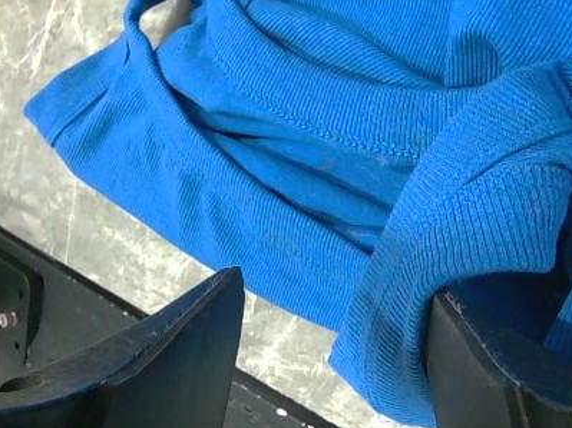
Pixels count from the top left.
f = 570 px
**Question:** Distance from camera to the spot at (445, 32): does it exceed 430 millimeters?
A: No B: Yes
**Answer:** A: No

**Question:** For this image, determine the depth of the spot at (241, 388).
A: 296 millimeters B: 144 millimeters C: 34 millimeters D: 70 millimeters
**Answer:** A: 296 millimeters

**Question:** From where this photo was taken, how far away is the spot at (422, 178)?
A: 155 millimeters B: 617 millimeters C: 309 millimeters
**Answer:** A: 155 millimeters

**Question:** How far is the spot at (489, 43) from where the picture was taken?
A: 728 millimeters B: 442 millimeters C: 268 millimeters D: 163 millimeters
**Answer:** D: 163 millimeters

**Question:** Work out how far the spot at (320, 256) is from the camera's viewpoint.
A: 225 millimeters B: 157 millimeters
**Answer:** A: 225 millimeters

